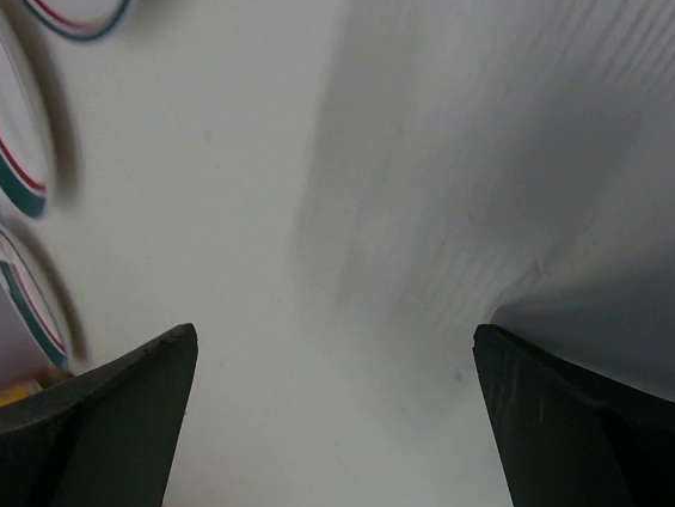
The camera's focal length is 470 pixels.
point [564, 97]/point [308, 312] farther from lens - point [308, 312]
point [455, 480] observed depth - 7.0 inches
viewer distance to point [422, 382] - 6.7 inches
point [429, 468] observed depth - 7.3 inches
